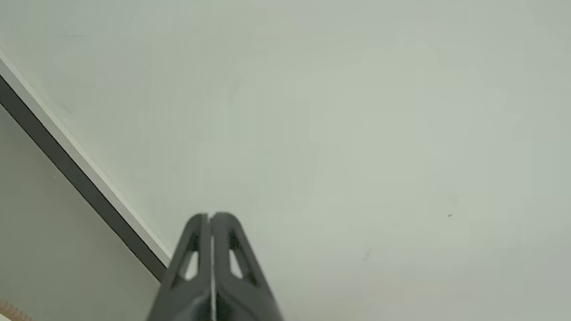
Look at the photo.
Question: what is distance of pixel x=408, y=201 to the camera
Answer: 79.1 cm

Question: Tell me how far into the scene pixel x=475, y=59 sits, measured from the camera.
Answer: 67.6 cm

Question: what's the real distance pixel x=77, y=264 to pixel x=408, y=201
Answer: 61.1 cm

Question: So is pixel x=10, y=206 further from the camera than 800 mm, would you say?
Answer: no

